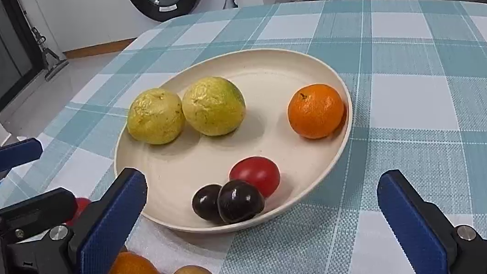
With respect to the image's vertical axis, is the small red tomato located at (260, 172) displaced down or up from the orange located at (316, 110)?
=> Down.
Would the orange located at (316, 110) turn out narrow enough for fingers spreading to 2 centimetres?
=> No.
